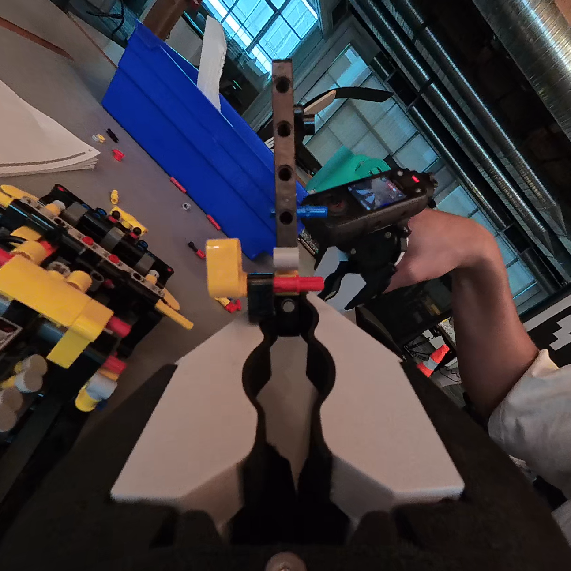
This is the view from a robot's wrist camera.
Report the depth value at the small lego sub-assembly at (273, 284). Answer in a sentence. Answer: Its depth is about 4.4 inches.
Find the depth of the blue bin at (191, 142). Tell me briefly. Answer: Close to 18.3 inches.
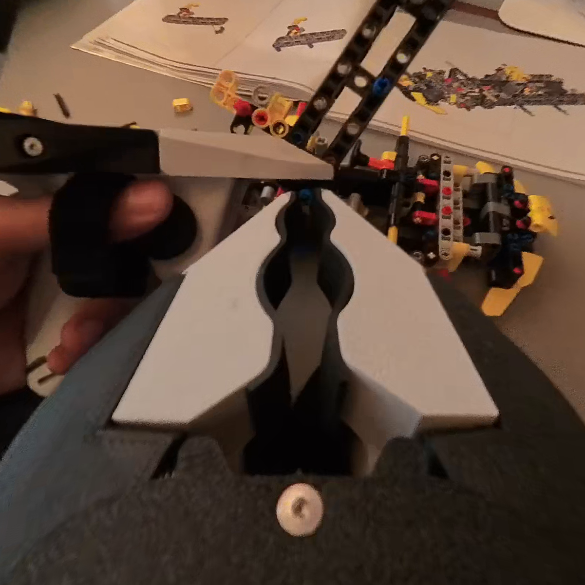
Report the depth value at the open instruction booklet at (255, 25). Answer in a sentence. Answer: Its depth is about 14.4 inches.
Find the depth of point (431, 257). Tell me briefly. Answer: Close to 8.5 inches.
